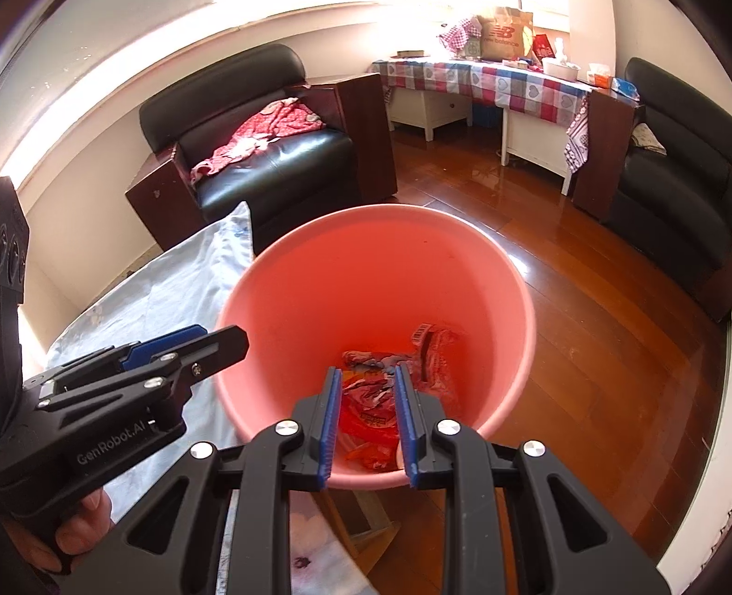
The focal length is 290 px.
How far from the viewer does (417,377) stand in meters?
0.294

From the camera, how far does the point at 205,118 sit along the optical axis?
93.5 cm

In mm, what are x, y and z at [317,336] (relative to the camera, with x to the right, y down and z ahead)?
(-52, 42, 307)

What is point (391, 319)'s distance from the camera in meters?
0.327

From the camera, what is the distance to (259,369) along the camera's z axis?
224mm

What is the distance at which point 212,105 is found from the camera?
36.19 inches

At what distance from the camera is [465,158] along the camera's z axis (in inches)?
52.67

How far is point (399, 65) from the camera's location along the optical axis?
122.7 centimetres

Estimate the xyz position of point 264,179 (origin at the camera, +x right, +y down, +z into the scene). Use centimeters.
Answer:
(-31.9, -37.2, 80.7)

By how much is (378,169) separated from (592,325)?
0.930 meters

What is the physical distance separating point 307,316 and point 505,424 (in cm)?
53.9

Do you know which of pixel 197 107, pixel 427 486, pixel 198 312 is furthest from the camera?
pixel 197 107

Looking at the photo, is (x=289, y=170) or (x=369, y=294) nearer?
(x=369, y=294)

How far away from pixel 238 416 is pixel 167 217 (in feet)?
2.680

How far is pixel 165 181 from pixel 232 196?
22.5 centimetres

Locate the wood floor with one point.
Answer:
(619, 357)

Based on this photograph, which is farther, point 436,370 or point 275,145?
point 275,145

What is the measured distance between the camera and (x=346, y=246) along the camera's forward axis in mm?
270
